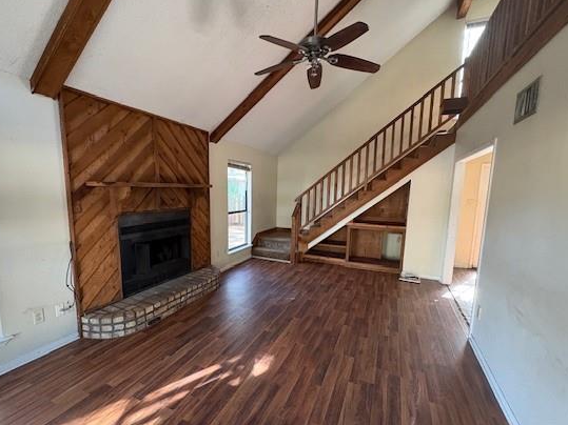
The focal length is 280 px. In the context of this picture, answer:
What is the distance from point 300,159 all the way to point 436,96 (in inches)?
120

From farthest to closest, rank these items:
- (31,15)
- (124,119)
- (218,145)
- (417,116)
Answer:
(417,116) > (218,145) > (124,119) > (31,15)

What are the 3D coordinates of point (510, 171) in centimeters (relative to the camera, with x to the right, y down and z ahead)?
(183, -32, 237)

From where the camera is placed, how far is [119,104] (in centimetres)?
305

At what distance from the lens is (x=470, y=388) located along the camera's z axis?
223 cm

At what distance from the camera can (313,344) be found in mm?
2768

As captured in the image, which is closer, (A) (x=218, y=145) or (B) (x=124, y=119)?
(B) (x=124, y=119)

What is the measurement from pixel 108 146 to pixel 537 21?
3.78 m

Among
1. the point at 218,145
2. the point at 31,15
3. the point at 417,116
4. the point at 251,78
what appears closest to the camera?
the point at 31,15

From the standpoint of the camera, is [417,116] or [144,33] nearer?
[144,33]

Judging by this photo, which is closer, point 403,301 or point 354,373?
point 354,373

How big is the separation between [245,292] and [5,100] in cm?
332

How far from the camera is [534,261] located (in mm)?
1883

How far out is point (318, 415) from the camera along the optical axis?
1.89 metres

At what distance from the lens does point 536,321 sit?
1786mm

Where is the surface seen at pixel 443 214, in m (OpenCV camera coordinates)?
(2.62, 0.04, 4.74)

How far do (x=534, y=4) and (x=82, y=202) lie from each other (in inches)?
161

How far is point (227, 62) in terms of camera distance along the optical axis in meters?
3.40

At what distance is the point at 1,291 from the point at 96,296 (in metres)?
0.84

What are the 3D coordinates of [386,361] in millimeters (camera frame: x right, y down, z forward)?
(928, 1376, 2531)

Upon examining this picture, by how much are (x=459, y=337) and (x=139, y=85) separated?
441cm

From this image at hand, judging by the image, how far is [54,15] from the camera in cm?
204

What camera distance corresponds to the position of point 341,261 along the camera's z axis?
18.4 ft
